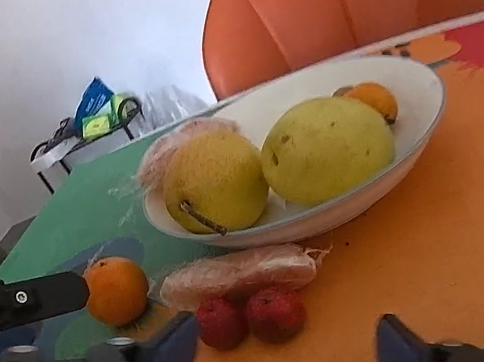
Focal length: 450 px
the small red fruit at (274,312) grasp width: 1 in
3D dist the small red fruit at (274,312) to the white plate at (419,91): 7 in
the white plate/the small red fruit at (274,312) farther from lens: the white plate
